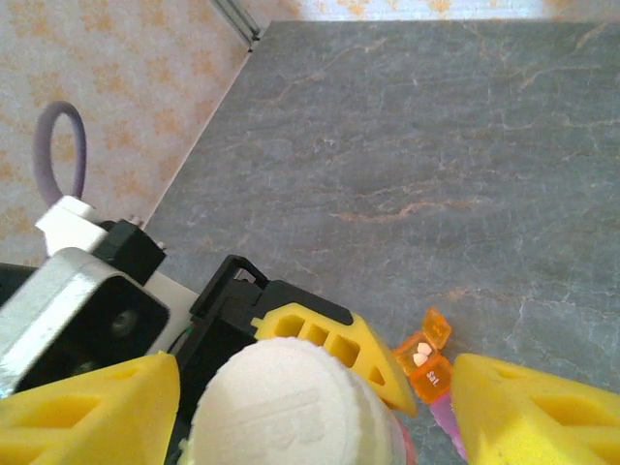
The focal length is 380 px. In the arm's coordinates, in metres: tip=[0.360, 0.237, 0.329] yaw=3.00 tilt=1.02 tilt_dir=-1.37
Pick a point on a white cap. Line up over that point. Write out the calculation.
White cap: pixel (276, 412)
Going straight down, the gripper lands at: (315, 371)
Error right in the image: about -0.002 m
Error up in the image: about -0.009 m
Image right, in the arm's axes = (cos(yaw), sin(yaw)) = (cos(3.00), sin(3.00)) = (-0.990, 0.141)
Image up, in the arm's axes = (-sin(yaw), cos(yaw)) = (-0.141, -0.990)
Move = error right * image right + error up * image up = -0.002 * (-0.990, 0.141) + (-0.009) * (-0.141, -0.990) = (0.003, 0.009) m
New position = tip + move = (0.360, 0.237) + (0.003, 0.009) = (0.363, 0.246) m
Distance to move = sqrt(0.003^2 + 0.009^2) = 0.009 m
Already lined up (within 0.02 m)? 0.009 < 0.02, so yes
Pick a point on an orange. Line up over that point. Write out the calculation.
Orange: pixel (431, 373)
Going straight down, the gripper lands at: (315, 371)
Error right in the image: about -0.038 m (measured parallel to the ground, though from here the point appears right of the landing spot)
Error up in the image: about 0.031 m
Image right, in the arm's axes = (cos(yaw), sin(yaw)) = (cos(3.00), sin(3.00)) = (-0.990, 0.141)
Image up, in the arm's axes = (-sin(yaw), cos(yaw)) = (-0.141, -0.990)
Move = error right * image right + error up * image up = -0.038 * (-0.990, 0.141) + 0.031 * (-0.141, -0.990) = (0.033, -0.036) m
New position = tip + move = (0.360, 0.237) + (0.033, -0.036) = (0.393, 0.201) m
Distance to move = sqrt(0.033^2 + (-0.036)^2) = 0.049 m
Already lined up (within 0.02 m)? 0.049 >= 0.02, so no
